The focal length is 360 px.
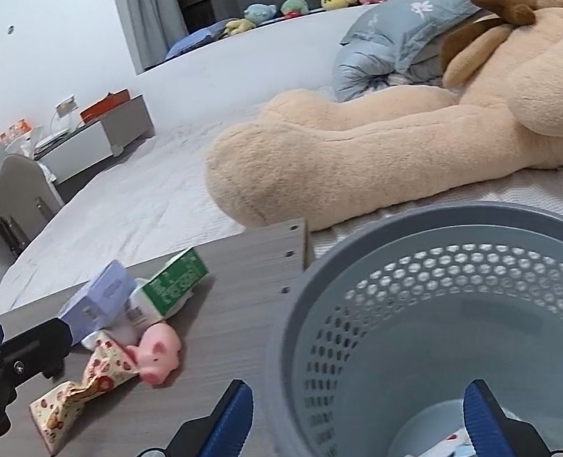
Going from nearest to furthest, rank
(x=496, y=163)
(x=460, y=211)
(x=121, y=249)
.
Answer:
(x=460, y=211) → (x=496, y=163) → (x=121, y=249)

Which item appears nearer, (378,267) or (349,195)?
(378,267)

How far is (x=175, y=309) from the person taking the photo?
0.30 m

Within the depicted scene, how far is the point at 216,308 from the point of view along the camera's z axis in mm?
303

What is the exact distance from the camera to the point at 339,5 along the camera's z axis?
1.63 meters

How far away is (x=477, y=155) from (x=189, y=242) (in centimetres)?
50.5

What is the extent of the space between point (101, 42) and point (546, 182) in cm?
210.7

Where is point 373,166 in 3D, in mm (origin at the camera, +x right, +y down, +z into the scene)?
(127, -91, 501)

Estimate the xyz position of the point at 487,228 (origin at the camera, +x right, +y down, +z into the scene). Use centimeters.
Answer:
(16.5, -0.5, 26.2)

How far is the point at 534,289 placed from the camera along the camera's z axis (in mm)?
253

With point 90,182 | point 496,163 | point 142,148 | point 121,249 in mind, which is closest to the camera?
point 496,163

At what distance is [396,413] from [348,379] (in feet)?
0.43

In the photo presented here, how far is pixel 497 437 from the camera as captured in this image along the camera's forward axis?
0.214 feet

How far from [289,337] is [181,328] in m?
0.12

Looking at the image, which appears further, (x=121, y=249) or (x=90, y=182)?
(x=90, y=182)

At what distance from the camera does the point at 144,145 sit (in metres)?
1.75

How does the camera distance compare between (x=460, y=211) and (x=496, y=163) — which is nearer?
(x=460, y=211)

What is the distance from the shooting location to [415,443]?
344 millimetres

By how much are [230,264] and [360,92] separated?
91.3cm

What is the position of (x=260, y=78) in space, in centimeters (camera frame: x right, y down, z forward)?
(-13.5, -75.8, 172.3)

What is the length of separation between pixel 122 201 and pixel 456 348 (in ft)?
3.35

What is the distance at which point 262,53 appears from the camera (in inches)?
65.47

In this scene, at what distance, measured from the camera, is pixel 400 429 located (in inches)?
14.33
